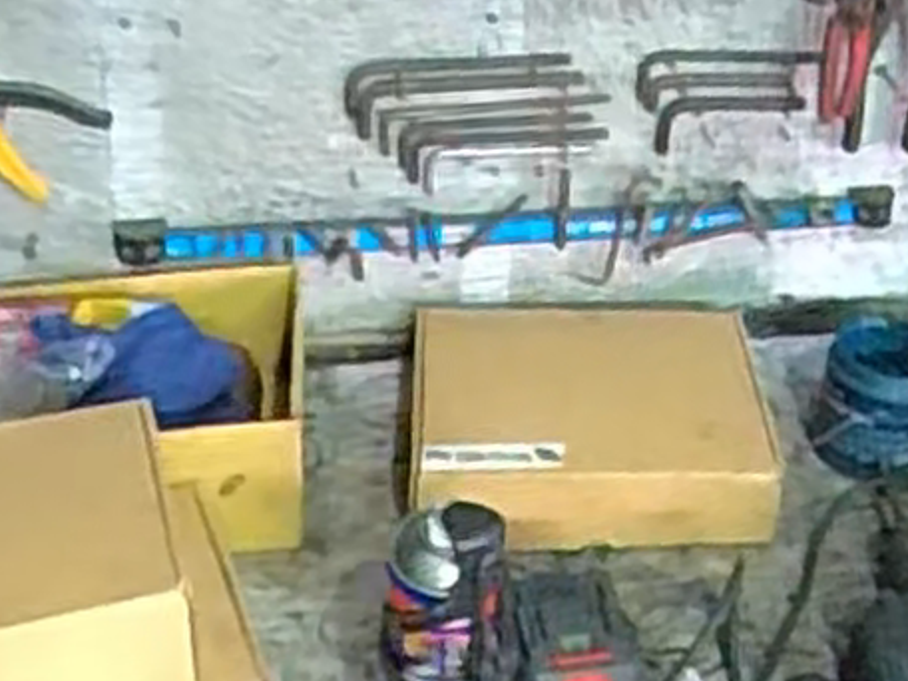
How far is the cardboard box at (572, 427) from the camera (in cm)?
114.7
